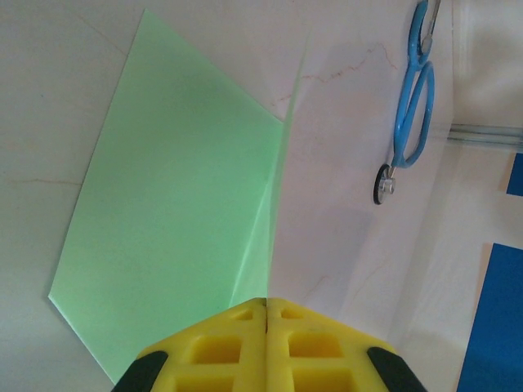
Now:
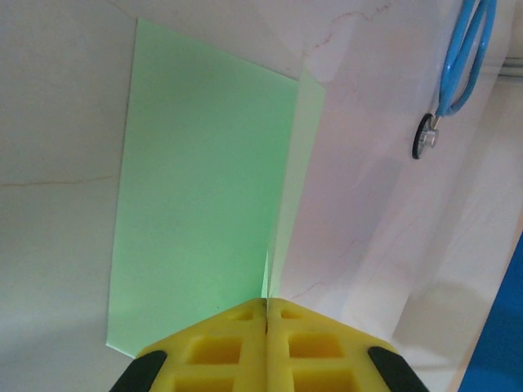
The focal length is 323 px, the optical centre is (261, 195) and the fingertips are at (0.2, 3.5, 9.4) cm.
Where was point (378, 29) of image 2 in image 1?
[333, 91]
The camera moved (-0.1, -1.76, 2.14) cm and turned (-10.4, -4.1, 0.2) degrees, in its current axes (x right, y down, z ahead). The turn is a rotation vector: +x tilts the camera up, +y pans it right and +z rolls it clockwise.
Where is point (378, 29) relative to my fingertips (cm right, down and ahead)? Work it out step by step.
Same point in image 1: (333, 91)
Lens distortion: small, but there's too little parallax to triangulate reliably
Depth ~ 18.1 cm
Right of the camera = (x - centre x) * depth / focal length = (378 - 261) * 18.1 / 323 = 6.6 cm
Down from the camera = (y - centre y) * depth / focal length = (29 - 195) * 18.1 / 323 = -9.3 cm
From the fingertips = (right, down, depth) - fingertips = (6.6, -9.3, 18.1) - (0.2, 3.5, 9.4) = (6.4, -12.8, 8.7) cm
Is that point where the fingertips would close? no
